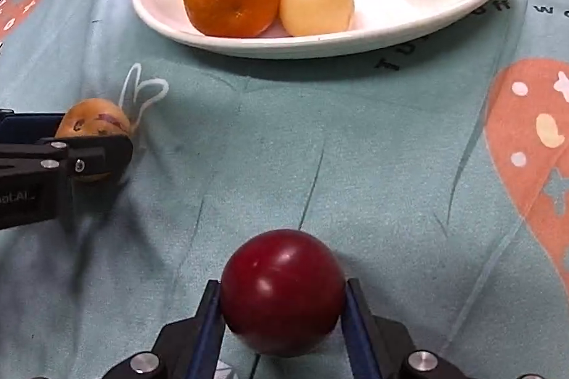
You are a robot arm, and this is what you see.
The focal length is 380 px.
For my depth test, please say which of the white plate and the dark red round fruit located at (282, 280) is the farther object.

the white plate

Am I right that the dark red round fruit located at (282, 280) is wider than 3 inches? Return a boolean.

false

